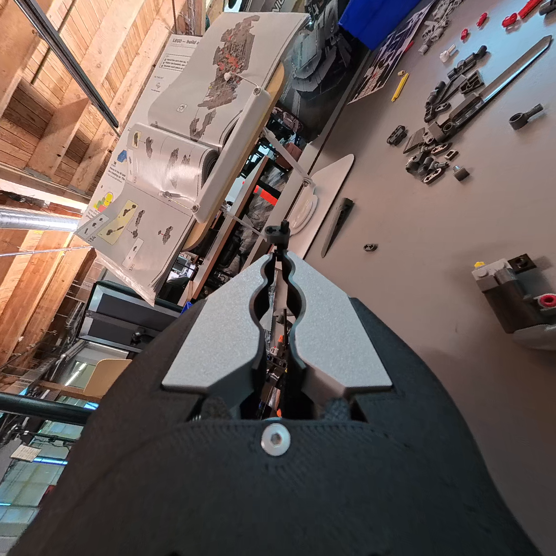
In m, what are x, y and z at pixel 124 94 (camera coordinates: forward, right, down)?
(4.631, -3.050, -3.647)

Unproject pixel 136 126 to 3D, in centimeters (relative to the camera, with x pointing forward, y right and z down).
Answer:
(40.0, -24.2, -26.0)

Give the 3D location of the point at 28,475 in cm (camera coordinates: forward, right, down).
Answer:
(438.5, -469.5, 372.1)

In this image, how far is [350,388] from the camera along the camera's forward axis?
0.206 ft

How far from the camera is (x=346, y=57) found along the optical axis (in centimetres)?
59.3

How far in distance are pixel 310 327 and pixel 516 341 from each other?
0.11 meters

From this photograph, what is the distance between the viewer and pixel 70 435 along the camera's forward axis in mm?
4519

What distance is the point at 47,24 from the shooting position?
2254 mm

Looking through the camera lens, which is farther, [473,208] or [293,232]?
[293,232]

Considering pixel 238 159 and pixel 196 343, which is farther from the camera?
pixel 238 159

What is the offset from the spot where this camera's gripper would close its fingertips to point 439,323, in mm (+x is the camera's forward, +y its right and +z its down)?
(4, 108, 46)

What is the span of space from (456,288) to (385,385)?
13.1 cm

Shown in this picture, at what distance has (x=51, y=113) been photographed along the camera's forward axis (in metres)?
3.40

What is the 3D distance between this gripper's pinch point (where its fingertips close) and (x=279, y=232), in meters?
0.02

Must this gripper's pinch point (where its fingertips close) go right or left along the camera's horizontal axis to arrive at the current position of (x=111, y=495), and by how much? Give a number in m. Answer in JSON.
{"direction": "left", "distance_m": 0.030}

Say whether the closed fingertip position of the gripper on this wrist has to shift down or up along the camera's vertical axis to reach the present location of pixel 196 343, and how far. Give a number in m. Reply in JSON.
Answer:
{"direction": "down", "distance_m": 0.037}

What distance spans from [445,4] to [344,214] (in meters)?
0.34

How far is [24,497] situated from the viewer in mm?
4261

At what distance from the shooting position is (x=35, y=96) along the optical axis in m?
3.04

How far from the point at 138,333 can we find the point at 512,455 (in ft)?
2.69

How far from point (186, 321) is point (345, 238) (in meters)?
0.26

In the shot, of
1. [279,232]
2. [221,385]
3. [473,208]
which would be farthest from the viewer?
[473,208]

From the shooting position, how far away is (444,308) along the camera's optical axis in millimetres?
157

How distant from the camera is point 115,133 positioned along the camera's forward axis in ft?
15.36

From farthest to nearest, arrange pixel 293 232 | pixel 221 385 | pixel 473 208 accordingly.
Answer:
pixel 293 232, pixel 473 208, pixel 221 385

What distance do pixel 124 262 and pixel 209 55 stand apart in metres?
0.39

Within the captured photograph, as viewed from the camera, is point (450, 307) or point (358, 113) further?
point (358, 113)
